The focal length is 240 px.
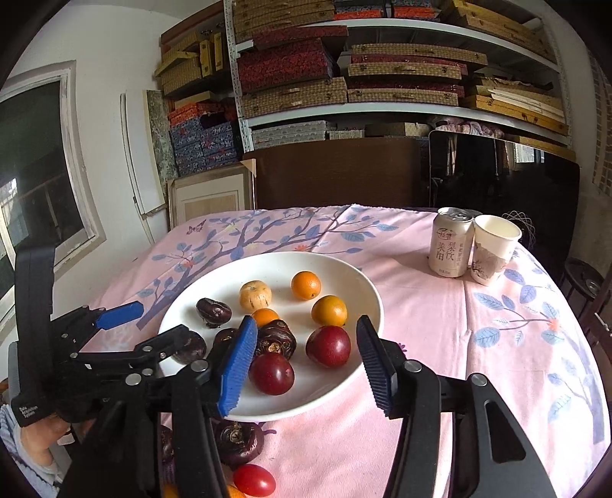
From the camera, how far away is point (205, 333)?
26.1 centimetres

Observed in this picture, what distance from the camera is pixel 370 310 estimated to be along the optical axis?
0.24m

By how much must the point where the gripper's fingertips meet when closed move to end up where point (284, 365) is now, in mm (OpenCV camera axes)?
(-20, 49, 51)

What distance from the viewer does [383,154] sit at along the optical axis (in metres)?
0.96

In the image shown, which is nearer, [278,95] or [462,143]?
[462,143]

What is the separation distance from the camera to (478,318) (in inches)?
8.77

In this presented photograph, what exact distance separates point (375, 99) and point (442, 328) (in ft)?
3.40

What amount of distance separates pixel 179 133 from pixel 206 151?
0.27m

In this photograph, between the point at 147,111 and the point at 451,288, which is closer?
the point at 451,288

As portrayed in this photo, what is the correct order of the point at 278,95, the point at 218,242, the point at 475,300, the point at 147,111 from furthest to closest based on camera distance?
1. the point at 147,111
2. the point at 278,95
3. the point at 218,242
4. the point at 475,300

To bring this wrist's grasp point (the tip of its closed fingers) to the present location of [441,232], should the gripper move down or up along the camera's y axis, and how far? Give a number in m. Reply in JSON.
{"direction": "up", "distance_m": 0.075}

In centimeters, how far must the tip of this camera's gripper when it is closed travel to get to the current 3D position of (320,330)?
7.8

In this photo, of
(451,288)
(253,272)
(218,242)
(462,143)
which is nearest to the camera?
(451,288)

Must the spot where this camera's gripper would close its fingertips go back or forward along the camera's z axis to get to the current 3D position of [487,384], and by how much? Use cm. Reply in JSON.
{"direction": "back", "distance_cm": 7.5}

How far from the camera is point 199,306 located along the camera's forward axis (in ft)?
0.83

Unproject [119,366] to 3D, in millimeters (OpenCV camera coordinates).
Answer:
(-118, 66, 102)

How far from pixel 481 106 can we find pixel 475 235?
93.9 centimetres

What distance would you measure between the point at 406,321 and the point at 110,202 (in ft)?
4.86

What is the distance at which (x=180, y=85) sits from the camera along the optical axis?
1021 mm

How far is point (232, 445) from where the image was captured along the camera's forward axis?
13.6 centimetres

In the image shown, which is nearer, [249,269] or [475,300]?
[475,300]

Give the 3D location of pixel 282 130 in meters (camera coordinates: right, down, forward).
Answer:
(-0.130, -0.675, 1.082)

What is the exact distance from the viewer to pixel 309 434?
0.520 feet

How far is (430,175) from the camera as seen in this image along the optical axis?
871mm

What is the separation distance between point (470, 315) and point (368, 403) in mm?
164

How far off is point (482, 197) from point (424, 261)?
0.82 metres

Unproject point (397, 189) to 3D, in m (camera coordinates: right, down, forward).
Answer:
(0.418, -0.335, 1.005)
